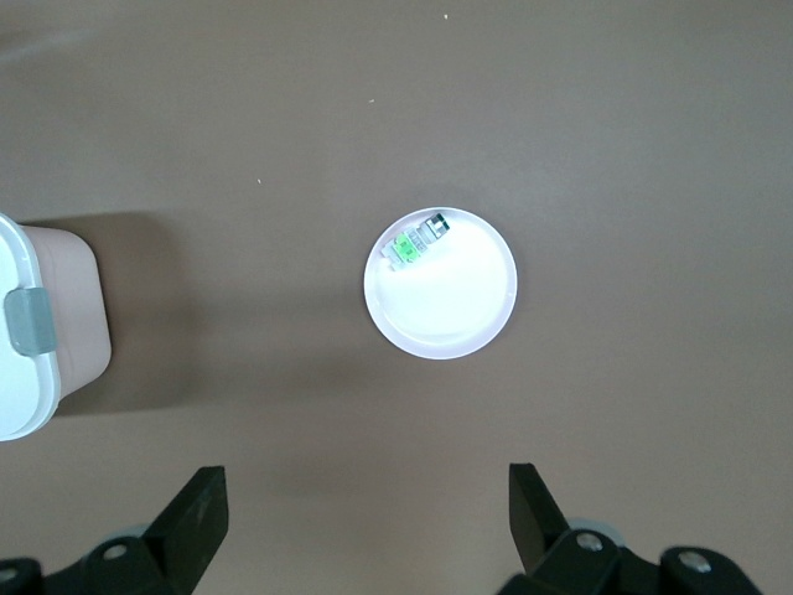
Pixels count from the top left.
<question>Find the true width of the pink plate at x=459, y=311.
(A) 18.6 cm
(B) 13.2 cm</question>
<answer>A</answer>
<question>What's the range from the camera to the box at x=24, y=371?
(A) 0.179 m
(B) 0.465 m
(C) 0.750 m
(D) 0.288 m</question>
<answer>B</answer>
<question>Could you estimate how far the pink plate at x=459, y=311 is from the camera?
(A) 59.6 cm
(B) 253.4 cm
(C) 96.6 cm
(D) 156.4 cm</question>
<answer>A</answer>
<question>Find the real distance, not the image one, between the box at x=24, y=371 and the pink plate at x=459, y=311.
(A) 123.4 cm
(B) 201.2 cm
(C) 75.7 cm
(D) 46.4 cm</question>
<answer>D</answer>
